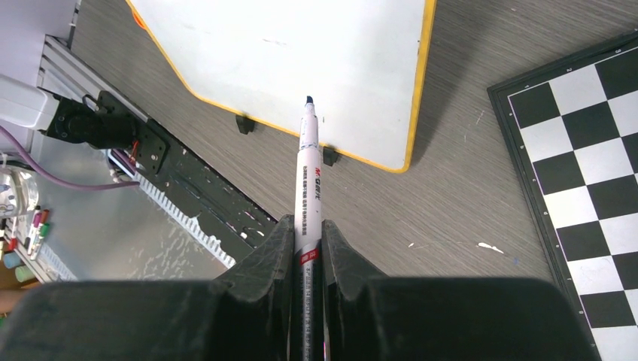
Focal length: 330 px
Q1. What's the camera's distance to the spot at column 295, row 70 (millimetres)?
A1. 313 mm.

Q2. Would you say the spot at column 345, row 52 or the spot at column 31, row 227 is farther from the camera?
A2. The spot at column 31, row 227.

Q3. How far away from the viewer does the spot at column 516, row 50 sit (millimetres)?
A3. 335 mm.

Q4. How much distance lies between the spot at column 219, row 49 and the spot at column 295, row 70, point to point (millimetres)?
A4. 102 mm.

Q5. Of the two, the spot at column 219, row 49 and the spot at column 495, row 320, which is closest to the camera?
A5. The spot at column 495, row 320.

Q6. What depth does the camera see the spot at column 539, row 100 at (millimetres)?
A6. 316 mm.

